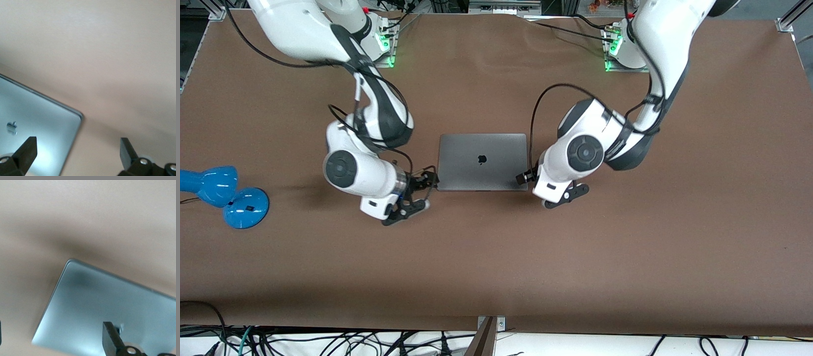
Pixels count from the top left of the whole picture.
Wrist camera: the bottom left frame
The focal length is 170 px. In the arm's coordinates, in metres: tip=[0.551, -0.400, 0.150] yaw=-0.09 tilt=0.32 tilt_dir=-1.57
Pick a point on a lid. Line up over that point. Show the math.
Lid: pixel (115, 316)
Going straight down, the gripper lands at: (54, 260)
Error right in the image ≈ 0.119 m
Error up in the image ≈ -0.124 m
Image right, in the arm's axes = (cos(yaw), sin(yaw)) = (cos(-0.09), sin(-0.09)) = (0.996, -0.090)
Image up, in the arm's axes = (-sin(yaw), cos(yaw)) = (0.090, 0.996)
Move = error right · image right + error up · image up = 0.119 · (0.996, -0.090) + (-0.124) · (0.090, 0.996) = (0.107, -0.134) m
Goal = tip + move = (0.551, -0.400) + (0.107, -0.134) = (0.658, -0.534) m
Length of the move = √(0.107² + (-0.134)²) = 0.171 m
Already lined up (within 0.02 m)? 0.171 ≥ 0.02, so no
